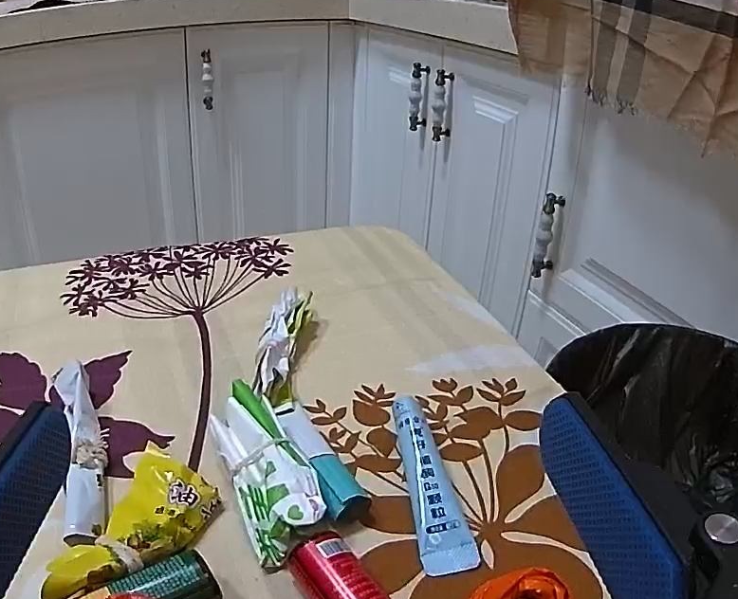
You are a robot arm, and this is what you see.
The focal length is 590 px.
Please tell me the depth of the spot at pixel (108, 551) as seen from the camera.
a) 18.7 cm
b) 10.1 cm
a)
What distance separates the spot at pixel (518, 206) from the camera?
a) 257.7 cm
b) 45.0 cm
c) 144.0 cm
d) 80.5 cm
d)
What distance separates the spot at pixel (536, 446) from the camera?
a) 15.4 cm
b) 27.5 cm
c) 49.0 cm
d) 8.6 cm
b)
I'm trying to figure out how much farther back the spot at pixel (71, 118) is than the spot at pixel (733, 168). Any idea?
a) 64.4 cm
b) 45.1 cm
b)
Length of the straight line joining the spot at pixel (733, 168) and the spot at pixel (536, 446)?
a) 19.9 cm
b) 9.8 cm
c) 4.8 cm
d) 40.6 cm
d)
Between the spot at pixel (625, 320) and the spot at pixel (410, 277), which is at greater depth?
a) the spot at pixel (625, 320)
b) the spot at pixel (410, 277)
a)
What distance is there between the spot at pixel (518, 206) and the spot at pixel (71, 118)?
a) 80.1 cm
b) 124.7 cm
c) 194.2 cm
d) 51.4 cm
a)
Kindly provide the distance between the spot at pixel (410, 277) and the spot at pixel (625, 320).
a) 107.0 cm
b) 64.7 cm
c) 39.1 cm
c)
